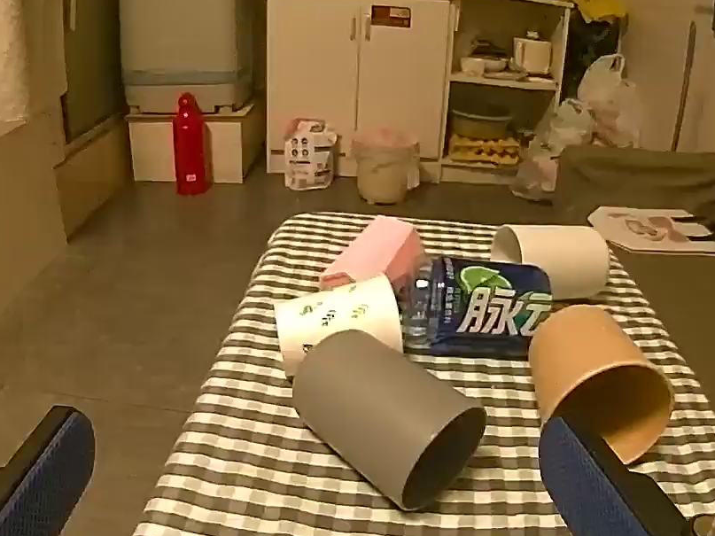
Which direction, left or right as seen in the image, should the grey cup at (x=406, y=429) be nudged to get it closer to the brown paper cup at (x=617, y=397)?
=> Right.
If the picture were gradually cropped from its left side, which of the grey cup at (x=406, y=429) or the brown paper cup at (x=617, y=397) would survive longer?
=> The brown paper cup.
